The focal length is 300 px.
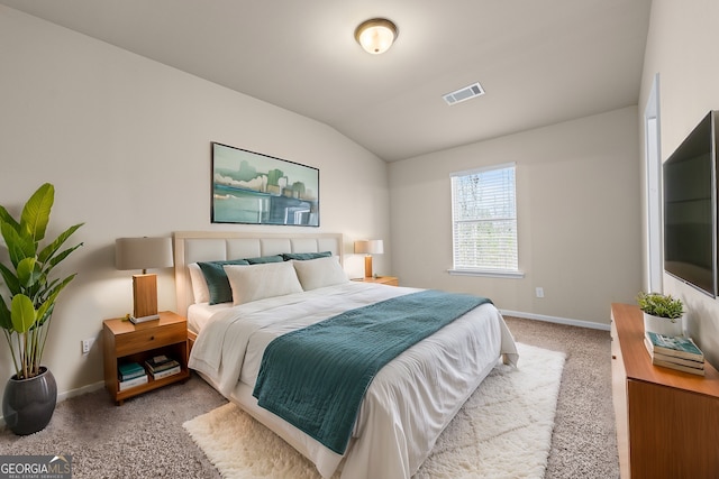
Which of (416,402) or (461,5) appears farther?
(461,5)

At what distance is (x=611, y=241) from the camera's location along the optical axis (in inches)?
138

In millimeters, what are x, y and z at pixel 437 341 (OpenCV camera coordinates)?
(458, 599, 1755)

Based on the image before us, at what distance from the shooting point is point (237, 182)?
3.26 m

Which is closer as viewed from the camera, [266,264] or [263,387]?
[263,387]

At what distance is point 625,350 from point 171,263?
300 centimetres

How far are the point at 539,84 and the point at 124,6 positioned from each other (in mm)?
3701

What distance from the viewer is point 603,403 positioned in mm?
2068

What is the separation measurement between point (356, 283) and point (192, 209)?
6.32 ft

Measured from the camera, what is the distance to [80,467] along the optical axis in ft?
5.16

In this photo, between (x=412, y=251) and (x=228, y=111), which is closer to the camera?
(x=228, y=111)

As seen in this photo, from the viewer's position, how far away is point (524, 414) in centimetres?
196

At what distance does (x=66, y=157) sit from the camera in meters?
2.27

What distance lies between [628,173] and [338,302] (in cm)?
356

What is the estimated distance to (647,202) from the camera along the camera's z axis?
2762mm

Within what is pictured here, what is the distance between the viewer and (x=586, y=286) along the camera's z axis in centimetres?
365

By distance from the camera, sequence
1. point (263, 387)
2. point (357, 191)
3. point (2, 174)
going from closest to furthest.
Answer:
point (263, 387) < point (2, 174) < point (357, 191)

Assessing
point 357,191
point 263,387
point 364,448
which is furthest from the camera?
point 357,191

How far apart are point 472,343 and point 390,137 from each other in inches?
133

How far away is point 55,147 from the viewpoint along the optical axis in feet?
7.30

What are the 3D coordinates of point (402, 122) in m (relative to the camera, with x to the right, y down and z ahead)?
(0.59, -1.60, 4.09)

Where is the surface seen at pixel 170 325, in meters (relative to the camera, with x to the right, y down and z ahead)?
(-1.48, 0.68, 2.34)

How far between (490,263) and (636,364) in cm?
321
